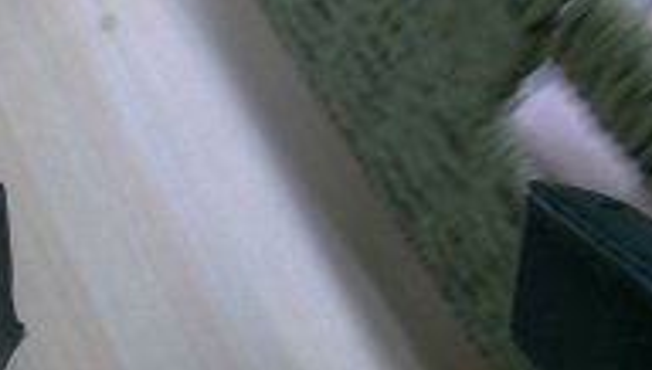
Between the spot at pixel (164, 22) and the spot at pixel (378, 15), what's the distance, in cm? 9.2cm.
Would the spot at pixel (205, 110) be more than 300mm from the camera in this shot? No.
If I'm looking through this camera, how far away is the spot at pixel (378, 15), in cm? 16.7cm.
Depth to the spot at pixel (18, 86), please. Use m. 0.221m.
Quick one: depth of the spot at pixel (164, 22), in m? 0.232m.
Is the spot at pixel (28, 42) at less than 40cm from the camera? Yes.
